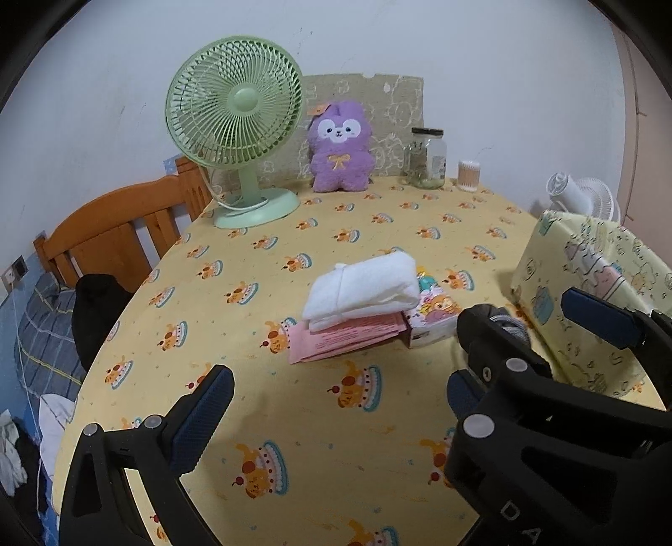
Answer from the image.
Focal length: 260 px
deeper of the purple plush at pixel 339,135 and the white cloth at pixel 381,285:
purple plush
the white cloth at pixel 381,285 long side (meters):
0.084
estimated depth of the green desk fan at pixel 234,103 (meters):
0.256
